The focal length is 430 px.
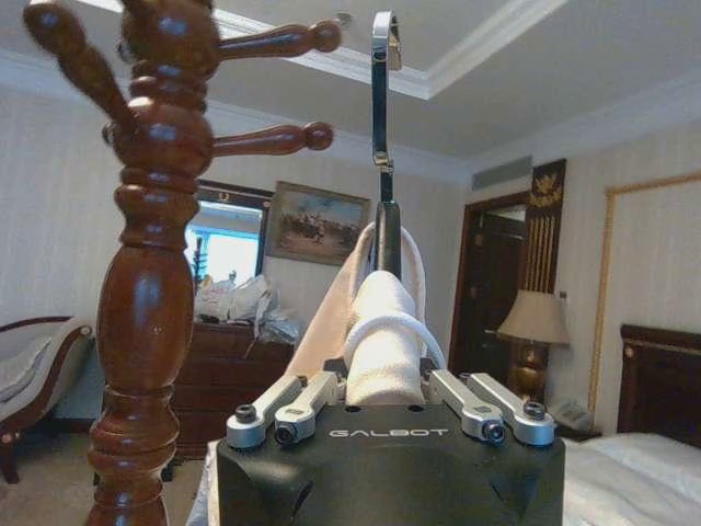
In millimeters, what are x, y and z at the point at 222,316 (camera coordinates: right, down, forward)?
(-906, 327, 3031)

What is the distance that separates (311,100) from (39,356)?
2325 mm

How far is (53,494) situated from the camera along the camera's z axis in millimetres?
2193

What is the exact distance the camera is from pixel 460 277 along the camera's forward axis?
398.9cm

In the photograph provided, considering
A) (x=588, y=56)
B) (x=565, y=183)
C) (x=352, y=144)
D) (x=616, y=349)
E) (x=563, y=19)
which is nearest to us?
(x=563, y=19)

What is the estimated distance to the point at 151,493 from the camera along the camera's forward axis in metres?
0.396

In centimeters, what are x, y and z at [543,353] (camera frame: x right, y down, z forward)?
(124.8, 54.5, 279.5)

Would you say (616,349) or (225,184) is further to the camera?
(225,184)

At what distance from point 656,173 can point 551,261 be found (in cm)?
83.1

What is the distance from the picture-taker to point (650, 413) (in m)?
2.185

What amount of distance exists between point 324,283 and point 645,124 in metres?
2.433

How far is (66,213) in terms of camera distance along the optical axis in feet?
9.798

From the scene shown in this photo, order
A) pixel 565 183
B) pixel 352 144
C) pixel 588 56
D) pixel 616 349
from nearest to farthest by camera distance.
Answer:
pixel 588 56
pixel 616 349
pixel 565 183
pixel 352 144

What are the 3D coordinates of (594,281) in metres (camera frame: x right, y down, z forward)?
(1.494, 0.070, 2.645)

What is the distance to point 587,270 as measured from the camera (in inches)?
106.54

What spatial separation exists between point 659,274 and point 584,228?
586 mm

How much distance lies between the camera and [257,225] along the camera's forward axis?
133.87 inches

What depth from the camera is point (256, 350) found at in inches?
115.25

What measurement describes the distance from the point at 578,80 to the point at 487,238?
5.770ft

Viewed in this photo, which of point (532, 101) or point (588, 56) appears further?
point (532, 101)

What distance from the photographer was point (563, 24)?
192.5 cm

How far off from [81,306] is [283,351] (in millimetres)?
1462
